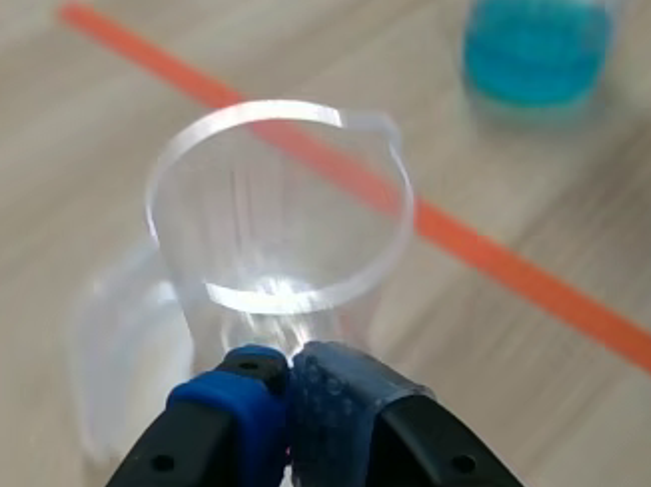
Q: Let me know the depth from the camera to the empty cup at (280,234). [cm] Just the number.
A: 34.3
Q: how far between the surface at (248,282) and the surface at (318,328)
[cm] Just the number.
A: 9.6
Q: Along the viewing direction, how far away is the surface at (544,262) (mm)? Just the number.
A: 384
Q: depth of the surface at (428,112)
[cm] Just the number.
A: 46.0
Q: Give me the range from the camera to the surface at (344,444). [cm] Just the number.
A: 8.9
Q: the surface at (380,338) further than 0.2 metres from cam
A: yes
